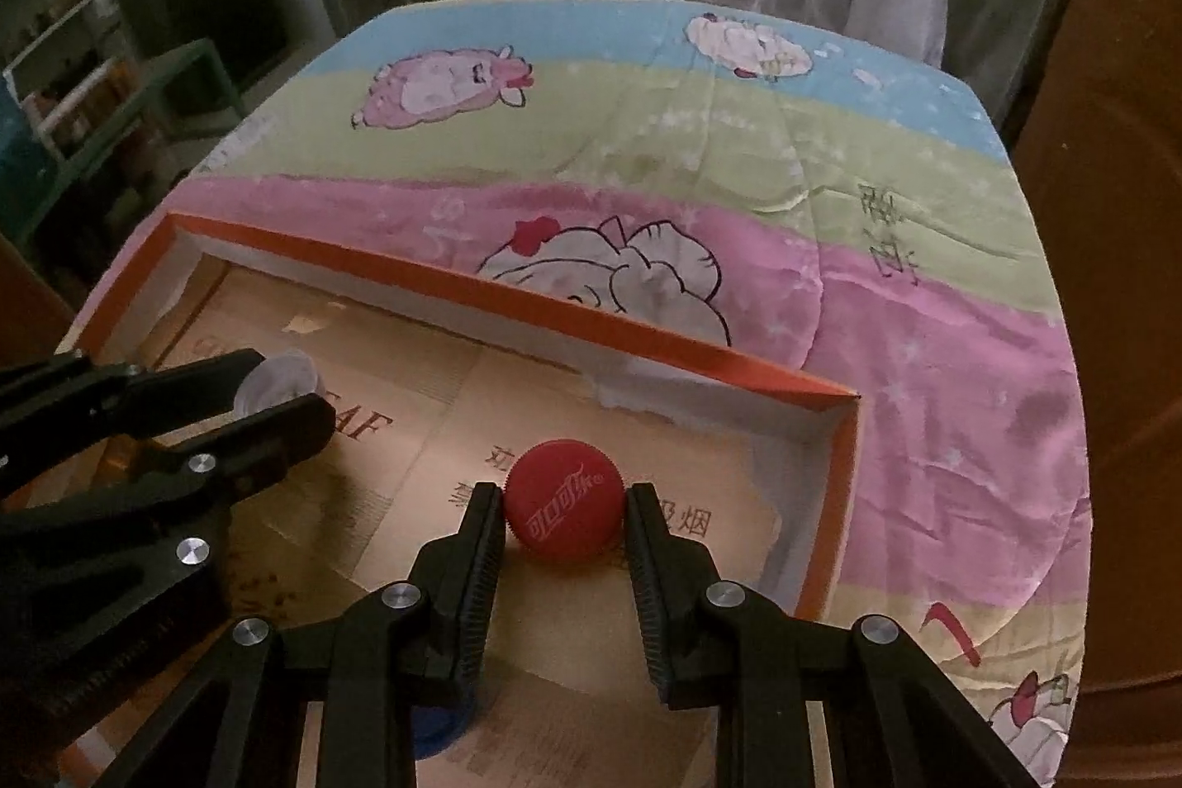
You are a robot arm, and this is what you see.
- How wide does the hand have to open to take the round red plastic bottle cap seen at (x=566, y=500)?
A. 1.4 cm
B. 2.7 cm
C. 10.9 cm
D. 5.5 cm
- B
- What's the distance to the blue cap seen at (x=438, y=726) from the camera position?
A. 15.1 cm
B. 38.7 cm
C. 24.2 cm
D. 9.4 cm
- D
